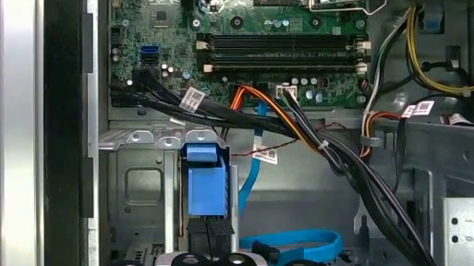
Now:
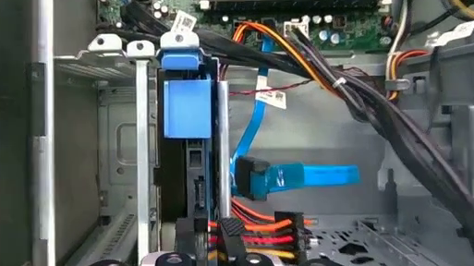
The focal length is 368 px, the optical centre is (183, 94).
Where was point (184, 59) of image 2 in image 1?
[205, 154]
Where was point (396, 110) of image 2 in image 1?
[369, 169]
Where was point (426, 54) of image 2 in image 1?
[395, 120]
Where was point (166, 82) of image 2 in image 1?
[190, 170]
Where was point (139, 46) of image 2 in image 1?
[168, 141]
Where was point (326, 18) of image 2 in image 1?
[312, 81]
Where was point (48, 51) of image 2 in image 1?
[95, 145]
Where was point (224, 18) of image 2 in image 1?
[224, 79]
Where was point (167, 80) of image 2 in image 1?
[191, 169]
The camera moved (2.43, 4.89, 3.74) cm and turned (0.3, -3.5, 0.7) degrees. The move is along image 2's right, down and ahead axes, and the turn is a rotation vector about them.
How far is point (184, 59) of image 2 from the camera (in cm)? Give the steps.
In image 1: (205, 154)
Lens distortion: small
With the camera's turn undone = (205, 154) rotated by (-0.3, 3.5, -0.7) degrees = (228, 156)
Shift in y = 156 - 59 = 97 px
Pixels from centre = 156 - 94 = 62 px
Depth = (focal length * move down - pixels from centre * move ahead) / shift = (368 * 4.89 - 62 * 3.74) / 97 = (1799.52 - 231.88) / 97 = 1567.64 / 97 = 16.2 cm
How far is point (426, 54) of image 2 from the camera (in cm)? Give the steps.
In image 1: (395, 120)
Lens distortion: small
With the camera's turn undone = (395, 120) rotated by (-0.3, 3.5, -0.7) degrees = (426, 120)
Shift in y = 120 - 54 = 66 px
Pixels from centre = 120 - 94 = 26 px
Depth = (focal length * move down - pixels from centre * move ahead) / shift = (368 * 4.89 - 26 * 3.74) / 66 = (1799.52 - 97.24) / 66 = 1702.28 / 66 = 25.8 cm
